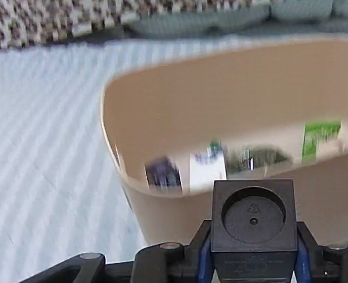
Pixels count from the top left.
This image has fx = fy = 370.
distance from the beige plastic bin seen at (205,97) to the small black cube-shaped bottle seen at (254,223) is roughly 27.4 centimetres
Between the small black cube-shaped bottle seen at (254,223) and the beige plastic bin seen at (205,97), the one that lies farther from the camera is the beige plastic bin.
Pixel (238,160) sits 38.1 centimetres from the camera.
